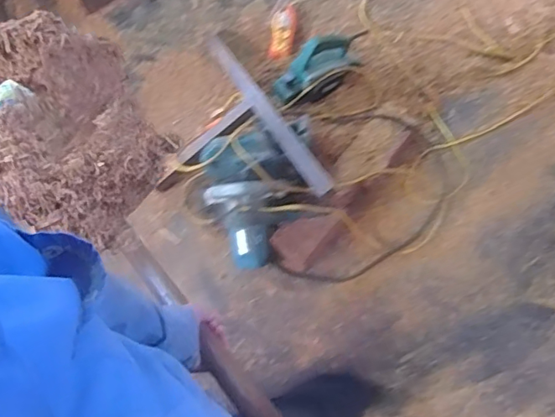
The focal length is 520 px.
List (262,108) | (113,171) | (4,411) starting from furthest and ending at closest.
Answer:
(262,108) → (113,171) → (4,411)

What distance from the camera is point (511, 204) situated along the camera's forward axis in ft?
4.26

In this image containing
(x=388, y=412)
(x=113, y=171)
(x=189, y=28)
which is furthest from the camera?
(x=189, y=28)

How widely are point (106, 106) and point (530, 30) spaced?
1246 millimetres

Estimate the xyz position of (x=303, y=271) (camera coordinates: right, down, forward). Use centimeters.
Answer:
(6.5, 16.0, 130.6)

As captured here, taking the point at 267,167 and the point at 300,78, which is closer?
the point at 267,167

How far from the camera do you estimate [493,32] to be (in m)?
1.50

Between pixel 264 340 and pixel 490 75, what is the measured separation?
95.1 cm

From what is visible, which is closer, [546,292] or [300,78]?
[546,292]

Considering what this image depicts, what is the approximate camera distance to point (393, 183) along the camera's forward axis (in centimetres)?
135.8

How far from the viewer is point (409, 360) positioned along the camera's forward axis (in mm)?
1185

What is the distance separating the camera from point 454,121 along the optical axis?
142.6 cm

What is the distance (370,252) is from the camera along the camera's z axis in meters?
1.30

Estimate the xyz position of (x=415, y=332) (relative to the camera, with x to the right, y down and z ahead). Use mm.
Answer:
(323, 291, 1211)

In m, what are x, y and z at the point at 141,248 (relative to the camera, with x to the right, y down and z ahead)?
(-0.206, 0.061, 0.774)

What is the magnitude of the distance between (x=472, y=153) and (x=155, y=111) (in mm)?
903

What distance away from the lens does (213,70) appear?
5.175 feet

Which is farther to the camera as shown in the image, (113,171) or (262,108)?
(262,108)

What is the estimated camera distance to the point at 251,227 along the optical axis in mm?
1220

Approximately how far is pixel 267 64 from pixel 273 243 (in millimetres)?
596

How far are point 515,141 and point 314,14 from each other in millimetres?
708

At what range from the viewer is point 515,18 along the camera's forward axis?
4.979 ft

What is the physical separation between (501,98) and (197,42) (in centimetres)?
91.9
